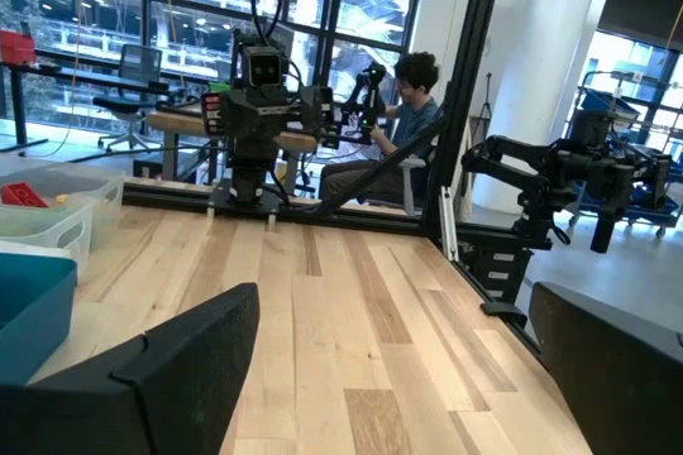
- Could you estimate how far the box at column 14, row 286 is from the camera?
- Approximately 359 mm.
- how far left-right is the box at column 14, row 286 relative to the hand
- Roughly 321 mm to the left for the box at column 14, row 286.
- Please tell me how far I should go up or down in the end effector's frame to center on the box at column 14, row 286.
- The up/down move of the end effector in its own frame that lines it up with the box at column 14, row 286 is 113 mm down.
